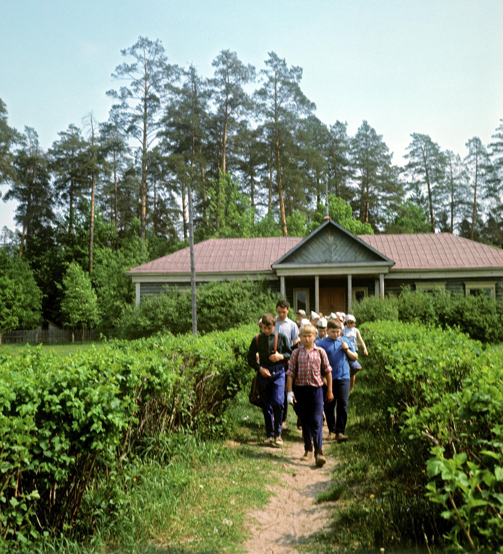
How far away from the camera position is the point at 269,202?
40875 millimetres

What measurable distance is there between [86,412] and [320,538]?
2.06 meters

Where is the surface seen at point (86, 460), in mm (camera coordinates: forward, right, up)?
(3555, -1186, -1319)

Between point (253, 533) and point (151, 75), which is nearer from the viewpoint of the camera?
point (253, 533)

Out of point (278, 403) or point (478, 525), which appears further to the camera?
point (278, 403)

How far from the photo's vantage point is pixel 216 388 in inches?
261

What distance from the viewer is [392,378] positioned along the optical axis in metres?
6.45

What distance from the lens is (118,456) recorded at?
4352mm

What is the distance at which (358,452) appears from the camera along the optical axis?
5.96 meters

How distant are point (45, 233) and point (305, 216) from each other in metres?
23.2

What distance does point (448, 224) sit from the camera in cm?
4903

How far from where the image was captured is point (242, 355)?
8.38 meters

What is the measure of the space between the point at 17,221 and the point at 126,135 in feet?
46.2

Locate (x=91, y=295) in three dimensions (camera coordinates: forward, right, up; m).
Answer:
(36.97, -11.96, -1.39)

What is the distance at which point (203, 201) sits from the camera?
41.5 metres

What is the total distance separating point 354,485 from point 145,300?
62.2 feet

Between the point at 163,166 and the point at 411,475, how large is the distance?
35047mm

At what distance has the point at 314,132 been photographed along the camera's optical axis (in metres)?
47.6

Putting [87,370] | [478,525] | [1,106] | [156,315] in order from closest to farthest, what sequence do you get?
[478,525] < [87,370] < [156,315] < [1,106]

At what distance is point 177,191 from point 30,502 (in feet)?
117

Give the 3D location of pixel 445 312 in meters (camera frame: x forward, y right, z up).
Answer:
(18.69, 7.33, -1.34)

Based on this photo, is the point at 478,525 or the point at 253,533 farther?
the point at 253,533

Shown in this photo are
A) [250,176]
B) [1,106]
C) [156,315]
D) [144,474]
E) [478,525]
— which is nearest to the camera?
[478,525]
